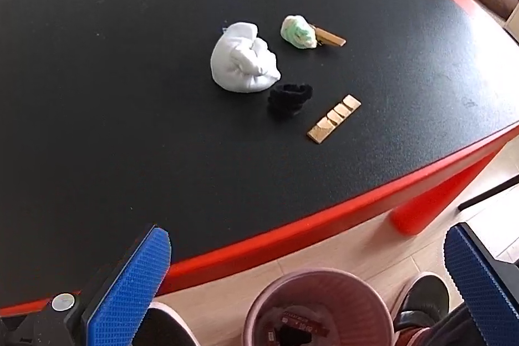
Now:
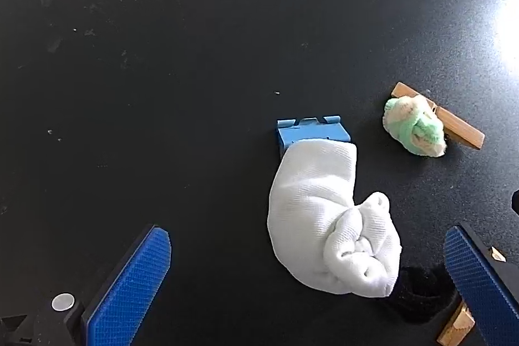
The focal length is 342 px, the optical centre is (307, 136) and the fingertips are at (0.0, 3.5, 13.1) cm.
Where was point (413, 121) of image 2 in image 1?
[295, 27]
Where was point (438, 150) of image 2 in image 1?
[311, 44]
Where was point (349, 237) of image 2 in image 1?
[244, 47]
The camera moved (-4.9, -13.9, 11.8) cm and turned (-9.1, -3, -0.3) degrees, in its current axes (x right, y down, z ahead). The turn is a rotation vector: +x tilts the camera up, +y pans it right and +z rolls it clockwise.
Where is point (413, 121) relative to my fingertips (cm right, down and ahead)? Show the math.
Match in image 1: (295, 27)
Lens distortion: small
With the camera's turn undone = (295, 27) rotated by (9.1, 3, 0.3) degrees = (314, -37)
Disparity in y = -37 - 121 = -158 px
Pixels from centre = -37 - 136 = -173 px
Depth = (focal length * move down - pixels from centre * move ahead) / disparity = (342 * (-13.9) - (-173) * 11.8) / (-158) = (-4753.8 - (-2041.4)) / (-158) = -2712.4 / (-158) = 17.2 cm
Right of the camera: about 5.5 cm
Down from the camera: about -0.8 cm
From the fingertips = (right, down, depth) - fingertips = (5.5, -0.8, 17.2) - (0.0, 3.5, 13.1) = (5.5, -4.3, 4.1) cm
If I closed now, would that point be between the fingertips? no
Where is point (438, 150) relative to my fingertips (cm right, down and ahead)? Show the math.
Match in image 1: (311, 44)
Lens distortion: small
With the camera's turn undone = (311, 44) rotated by (9.1, 3, 0.3) degrees = (330, -18)
Disparity in y = -18 - 150 = -168 px
Pixels from centre = -18 - 136 = -154 px
Depth = (focal length * move down - pixels from centre * move ahead) / disparity = (342 * (-13.9) - (-154) * 11.8) / (-168) = (-4753.8 - (-1817.2)) / (-168) = -2936.6 / (-168) = 17.5 cm
Right of the camera: about 7.1 cm
Down from the camera: about 0.8 cm
From the fingertips = (right, down, depth) - fingertips = (7.1, 0.8, 17.5) - (0.0, 3.5, 13.1) = (7.1, -2.7, 4.4) cm
If I closed now, would that point be between the fingertips? no
